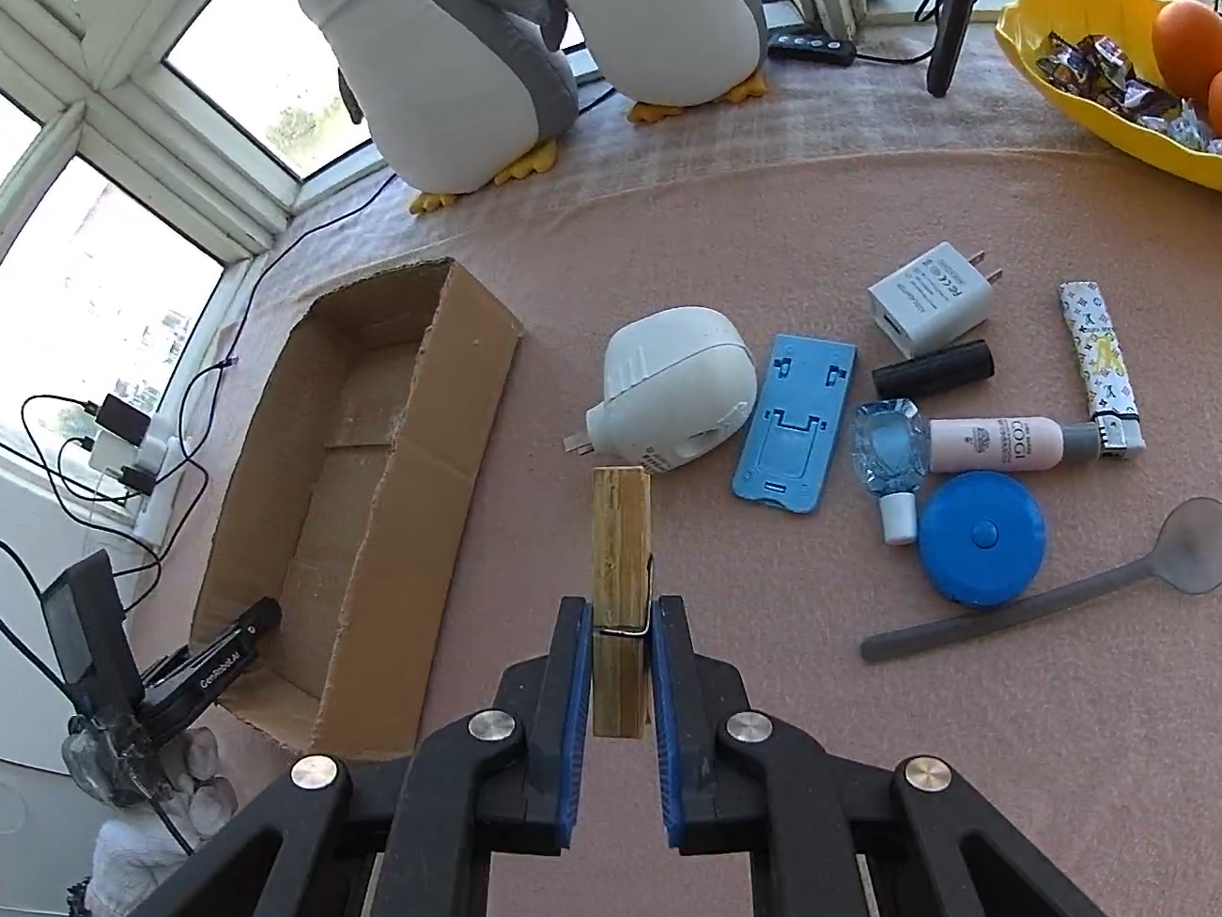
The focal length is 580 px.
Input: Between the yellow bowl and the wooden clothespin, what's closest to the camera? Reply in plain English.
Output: Comparing the yellow bowl with the wooden clothespin, the nearer to the camera is the wooden clothespin.
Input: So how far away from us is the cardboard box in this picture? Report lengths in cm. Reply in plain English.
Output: The estimated depth of the cardboard box from the camera is 26 centimetres.
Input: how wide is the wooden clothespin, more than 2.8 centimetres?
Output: no
